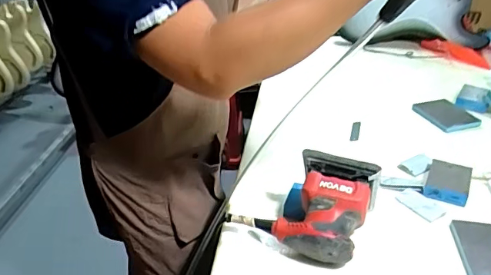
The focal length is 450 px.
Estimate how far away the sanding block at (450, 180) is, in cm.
78.4
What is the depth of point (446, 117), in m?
1.01
